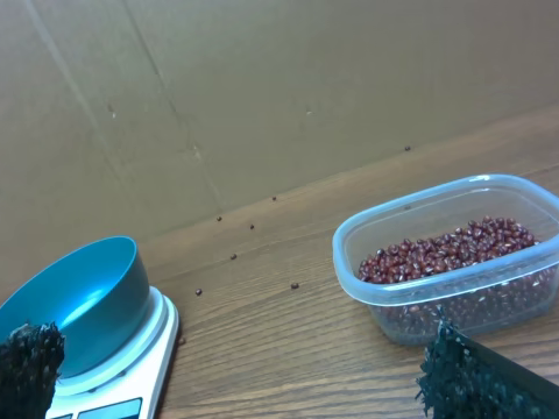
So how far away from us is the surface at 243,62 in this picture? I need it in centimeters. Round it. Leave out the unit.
55
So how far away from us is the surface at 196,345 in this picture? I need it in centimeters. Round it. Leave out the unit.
38
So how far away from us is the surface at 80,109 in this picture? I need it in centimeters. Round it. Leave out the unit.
58
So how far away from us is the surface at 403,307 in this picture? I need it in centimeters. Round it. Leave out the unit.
26
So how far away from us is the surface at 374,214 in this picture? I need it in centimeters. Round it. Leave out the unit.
35
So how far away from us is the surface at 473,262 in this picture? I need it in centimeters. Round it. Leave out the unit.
30
